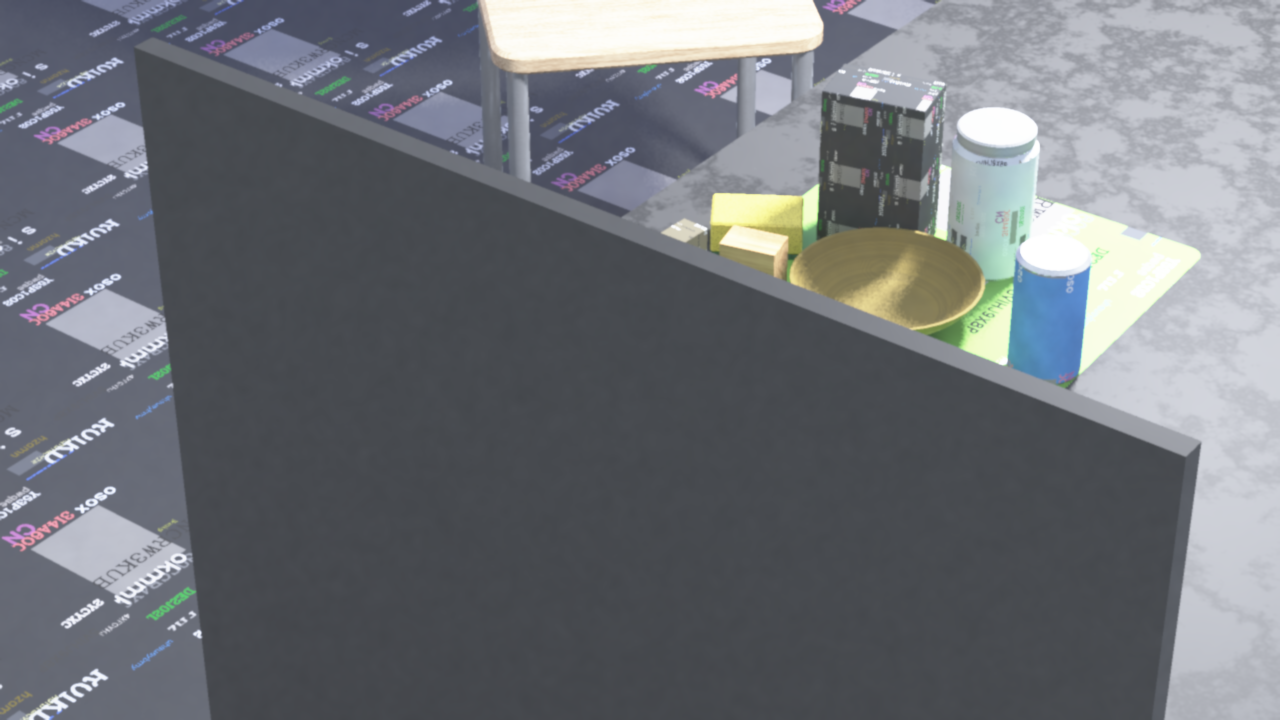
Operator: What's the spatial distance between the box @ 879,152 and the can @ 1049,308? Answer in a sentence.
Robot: The actual distance between the box @ 879,152 and the can @ 1049,308 is close to 27cm.
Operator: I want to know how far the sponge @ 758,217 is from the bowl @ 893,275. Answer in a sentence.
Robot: The sponge @ 758,217 and the bowl @ 893,275 sit about 14cm from each other.
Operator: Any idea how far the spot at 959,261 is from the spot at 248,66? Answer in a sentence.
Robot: From the spot at 959,261 to the spot at 248,66 it is 221cm.
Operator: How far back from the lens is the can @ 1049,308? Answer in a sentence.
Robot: Looking through the camera, the can @ 1049,308 is about 244cm away.
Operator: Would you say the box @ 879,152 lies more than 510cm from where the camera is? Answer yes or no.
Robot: no
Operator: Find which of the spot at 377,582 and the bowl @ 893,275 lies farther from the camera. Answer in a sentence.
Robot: Of the spot at 377,582 and the bowl @ 893,275, the more remote from the camera is the bowl @ 893,275.
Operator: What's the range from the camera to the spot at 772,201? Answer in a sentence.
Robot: In this image, the depth of the spot at 772,201 is roughly 269cm.
